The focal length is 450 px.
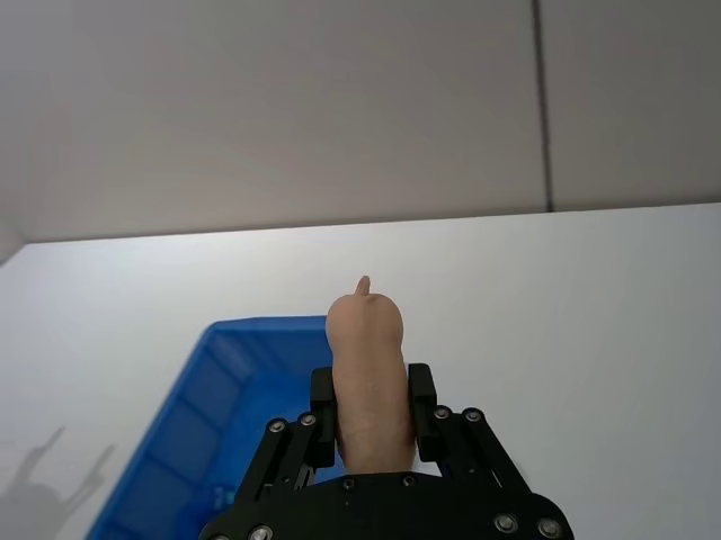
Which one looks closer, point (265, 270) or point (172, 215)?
point (265, 270)

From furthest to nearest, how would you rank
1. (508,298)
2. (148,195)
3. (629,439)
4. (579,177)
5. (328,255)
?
(148,195) → (328,255) → (579,177) → (508,298) → (629,439)

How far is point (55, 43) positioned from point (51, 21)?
0.024 metres

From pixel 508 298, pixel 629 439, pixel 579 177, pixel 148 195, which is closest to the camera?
pixel 629 439

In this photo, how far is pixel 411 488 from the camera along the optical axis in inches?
4.28

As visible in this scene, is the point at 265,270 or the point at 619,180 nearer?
the point at 619,180

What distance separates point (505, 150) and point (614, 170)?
0.329 feet

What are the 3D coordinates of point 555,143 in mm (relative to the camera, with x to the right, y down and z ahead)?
(182, -117, 406)

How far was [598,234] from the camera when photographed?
0.411 metres

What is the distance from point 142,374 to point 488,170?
436 mm

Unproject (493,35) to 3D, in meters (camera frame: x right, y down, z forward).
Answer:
(0.110, -0.191, 0.356)

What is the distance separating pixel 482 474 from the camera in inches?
4.85

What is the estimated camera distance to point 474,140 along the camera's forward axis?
42.8cm

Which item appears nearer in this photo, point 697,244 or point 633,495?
point 633,495

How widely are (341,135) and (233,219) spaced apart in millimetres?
234

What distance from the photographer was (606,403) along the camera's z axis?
304mm

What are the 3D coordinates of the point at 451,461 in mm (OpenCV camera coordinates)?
(27, 56, 130)

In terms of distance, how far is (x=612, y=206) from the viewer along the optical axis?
0.435m

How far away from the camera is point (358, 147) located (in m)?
0.474

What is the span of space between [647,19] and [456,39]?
13.6 cm

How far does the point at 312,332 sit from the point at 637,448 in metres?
0.234

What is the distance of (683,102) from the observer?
1.150 ft

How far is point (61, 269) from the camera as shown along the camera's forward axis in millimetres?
729
